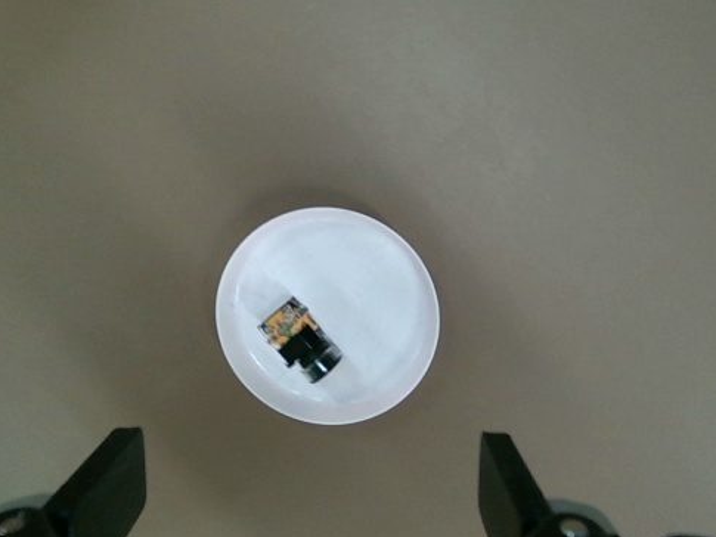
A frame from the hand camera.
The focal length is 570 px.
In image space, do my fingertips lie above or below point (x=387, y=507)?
above

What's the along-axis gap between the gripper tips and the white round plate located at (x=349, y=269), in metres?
0.312 metres

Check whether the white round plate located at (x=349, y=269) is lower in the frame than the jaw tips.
no

